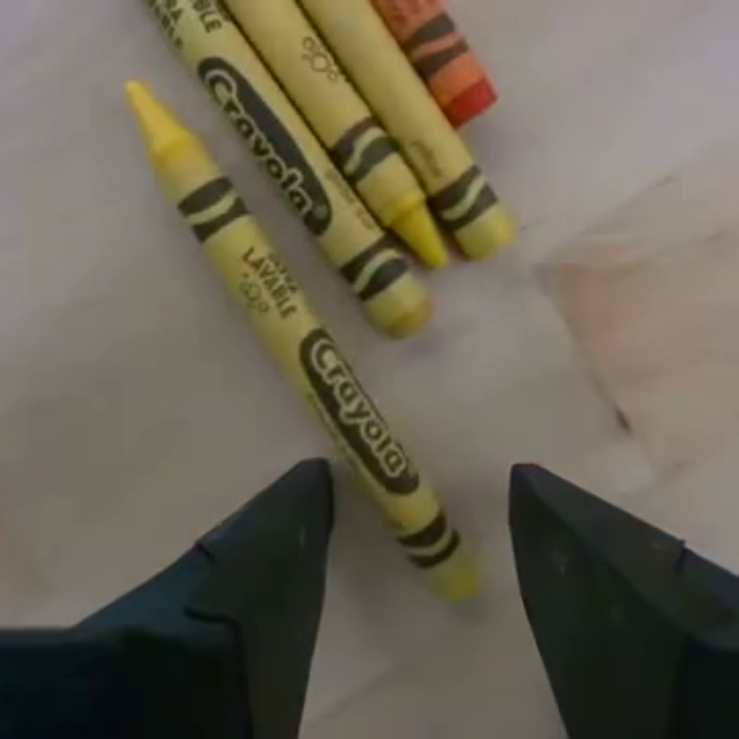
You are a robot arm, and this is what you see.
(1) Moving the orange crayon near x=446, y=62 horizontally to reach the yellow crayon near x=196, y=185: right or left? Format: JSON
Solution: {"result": "left"}
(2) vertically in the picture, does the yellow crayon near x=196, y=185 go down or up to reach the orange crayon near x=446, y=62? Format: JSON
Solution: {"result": "up"}
